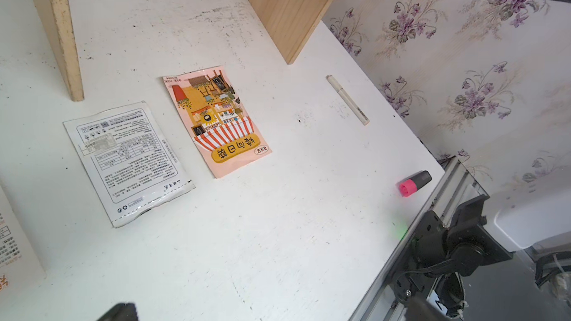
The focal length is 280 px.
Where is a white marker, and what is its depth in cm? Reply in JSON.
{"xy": [332, 80], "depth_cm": 62.7}
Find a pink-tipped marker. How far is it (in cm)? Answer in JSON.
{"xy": [421, 179], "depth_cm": 59.6}
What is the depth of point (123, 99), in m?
0.403
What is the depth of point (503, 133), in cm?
63.9
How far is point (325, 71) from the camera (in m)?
0.634
